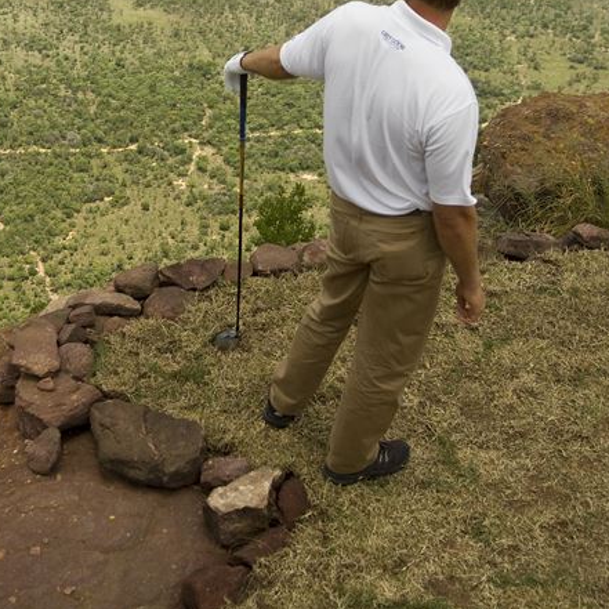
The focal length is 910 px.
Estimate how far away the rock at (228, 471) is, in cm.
464.5
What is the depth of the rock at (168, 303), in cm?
618.8
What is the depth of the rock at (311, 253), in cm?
680.3
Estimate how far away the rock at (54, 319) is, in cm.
602.1
